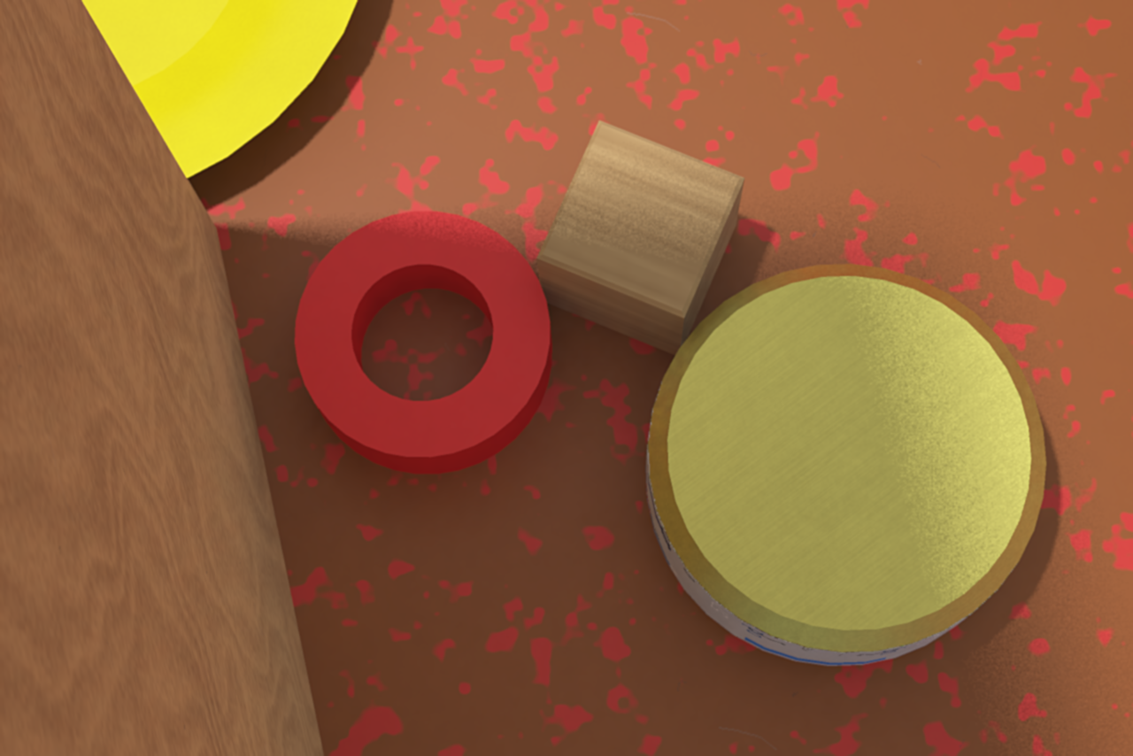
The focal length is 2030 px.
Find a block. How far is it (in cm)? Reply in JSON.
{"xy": [639, 237], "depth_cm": 44.4}
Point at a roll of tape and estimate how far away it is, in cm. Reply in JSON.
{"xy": [395, 272], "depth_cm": 46.1}
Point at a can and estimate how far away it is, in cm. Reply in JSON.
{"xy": [843, 464], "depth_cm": 43.0}
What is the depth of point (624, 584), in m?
0.460
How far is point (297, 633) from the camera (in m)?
0.457
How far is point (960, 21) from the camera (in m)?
0.492
